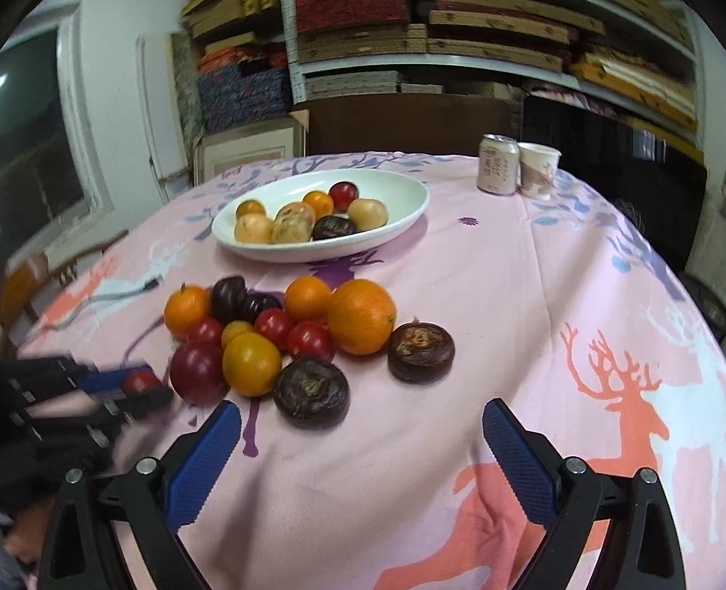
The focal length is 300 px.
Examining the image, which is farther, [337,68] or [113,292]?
[337,68]

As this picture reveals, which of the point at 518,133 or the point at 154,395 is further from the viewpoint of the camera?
the point at 518,133

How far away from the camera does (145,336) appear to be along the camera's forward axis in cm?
22.4

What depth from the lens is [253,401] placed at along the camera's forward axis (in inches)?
6.73

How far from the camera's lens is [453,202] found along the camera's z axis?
39.2 centimetres

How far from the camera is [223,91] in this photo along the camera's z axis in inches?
46.53

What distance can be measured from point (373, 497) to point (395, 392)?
6.5 centimetres

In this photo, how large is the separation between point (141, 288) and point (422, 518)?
359 mm

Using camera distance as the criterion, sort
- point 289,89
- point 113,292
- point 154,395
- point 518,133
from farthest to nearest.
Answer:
point 289,89
point 518,133
point 113,292
point 154,395

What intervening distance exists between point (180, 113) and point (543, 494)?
179.4cm

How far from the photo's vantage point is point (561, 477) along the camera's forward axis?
0.190 ft

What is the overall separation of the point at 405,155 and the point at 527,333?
50.9 centimetres

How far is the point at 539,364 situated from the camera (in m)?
0.155

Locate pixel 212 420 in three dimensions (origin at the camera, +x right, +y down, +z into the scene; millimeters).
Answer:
(-53, 43, 89)

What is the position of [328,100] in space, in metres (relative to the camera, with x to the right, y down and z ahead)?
(-0.143, -0.816, 1.068)

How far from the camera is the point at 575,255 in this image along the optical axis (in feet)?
0.890

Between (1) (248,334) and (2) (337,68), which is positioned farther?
(2) (337,68)

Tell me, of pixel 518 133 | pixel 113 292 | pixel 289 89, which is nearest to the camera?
pixel 113 292

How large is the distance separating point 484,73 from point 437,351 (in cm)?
129.5

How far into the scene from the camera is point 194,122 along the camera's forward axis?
49.39 inches

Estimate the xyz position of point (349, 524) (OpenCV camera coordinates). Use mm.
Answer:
(-6, 106, 110)

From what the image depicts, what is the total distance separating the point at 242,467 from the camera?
0.443 ft

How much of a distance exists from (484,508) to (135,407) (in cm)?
19.0
